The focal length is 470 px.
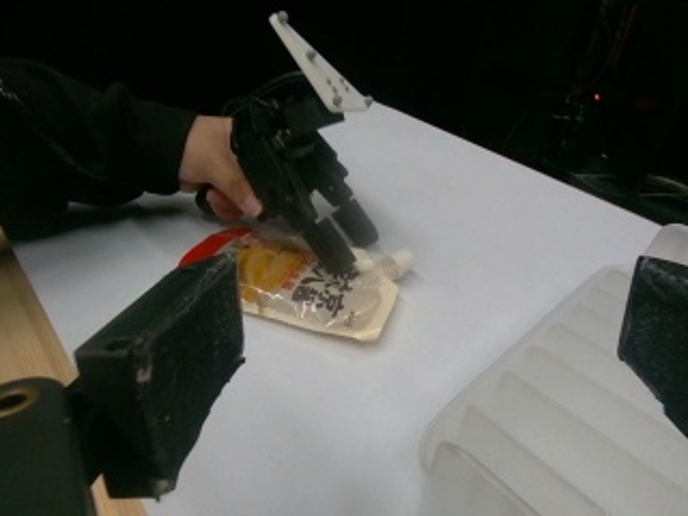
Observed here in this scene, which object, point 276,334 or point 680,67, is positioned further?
point 680,67

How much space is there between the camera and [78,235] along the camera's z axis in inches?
16.27

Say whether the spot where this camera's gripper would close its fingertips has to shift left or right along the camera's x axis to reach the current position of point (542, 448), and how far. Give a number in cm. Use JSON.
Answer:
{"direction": "right", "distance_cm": 7.3}

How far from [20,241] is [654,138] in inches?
84.69

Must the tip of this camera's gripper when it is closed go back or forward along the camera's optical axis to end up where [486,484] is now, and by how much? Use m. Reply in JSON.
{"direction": "forward", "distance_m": 0.042}

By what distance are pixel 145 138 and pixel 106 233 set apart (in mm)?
96

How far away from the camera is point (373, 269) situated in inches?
14.16

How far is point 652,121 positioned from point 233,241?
6.810 feet

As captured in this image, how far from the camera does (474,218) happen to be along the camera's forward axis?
454 mm

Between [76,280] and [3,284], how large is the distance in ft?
0.231

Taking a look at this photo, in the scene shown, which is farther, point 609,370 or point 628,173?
point 628,173

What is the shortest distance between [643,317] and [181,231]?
0.395 meters

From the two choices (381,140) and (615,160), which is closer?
(381,140)

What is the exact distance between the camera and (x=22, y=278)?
1.291 feet

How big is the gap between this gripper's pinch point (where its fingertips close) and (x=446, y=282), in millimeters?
269

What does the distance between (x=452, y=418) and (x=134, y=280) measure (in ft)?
0.872

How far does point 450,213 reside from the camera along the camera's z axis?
460 mm

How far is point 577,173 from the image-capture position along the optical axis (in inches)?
78.68

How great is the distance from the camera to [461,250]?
16.15 inches

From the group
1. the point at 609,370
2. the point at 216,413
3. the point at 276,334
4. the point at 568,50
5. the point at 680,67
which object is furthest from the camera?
the point at 680,67

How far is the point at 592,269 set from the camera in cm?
39.0

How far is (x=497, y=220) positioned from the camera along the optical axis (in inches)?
17.81

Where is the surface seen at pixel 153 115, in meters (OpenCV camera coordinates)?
(-0.148, -0.112, 0.378)

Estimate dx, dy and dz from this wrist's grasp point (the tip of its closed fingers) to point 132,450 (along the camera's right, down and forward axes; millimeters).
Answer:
(-48, 20, -44)

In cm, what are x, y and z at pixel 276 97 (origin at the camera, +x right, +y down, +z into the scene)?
(-4.8, -11.5, 33.9)

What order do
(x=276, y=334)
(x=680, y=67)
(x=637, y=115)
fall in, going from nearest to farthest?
(x=276, y=334) → (x=680, y=67) → (x=637, y=115)

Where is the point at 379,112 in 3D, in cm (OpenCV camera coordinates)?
(5.3, -21.4, 68.7)
